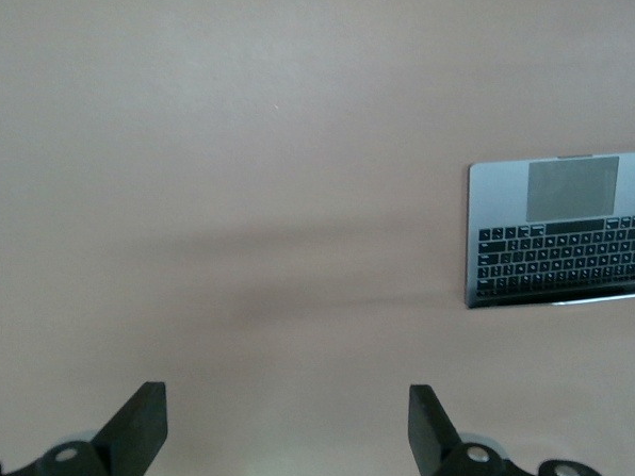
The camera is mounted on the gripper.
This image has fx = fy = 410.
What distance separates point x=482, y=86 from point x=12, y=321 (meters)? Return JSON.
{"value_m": 0.677}
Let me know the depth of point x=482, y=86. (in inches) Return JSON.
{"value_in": 20.9}
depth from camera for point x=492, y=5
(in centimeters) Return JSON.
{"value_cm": 50.9}
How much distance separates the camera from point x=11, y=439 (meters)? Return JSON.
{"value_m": 0.562}
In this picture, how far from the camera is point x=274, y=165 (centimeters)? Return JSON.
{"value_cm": 52.1}
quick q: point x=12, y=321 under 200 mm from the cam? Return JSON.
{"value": false}
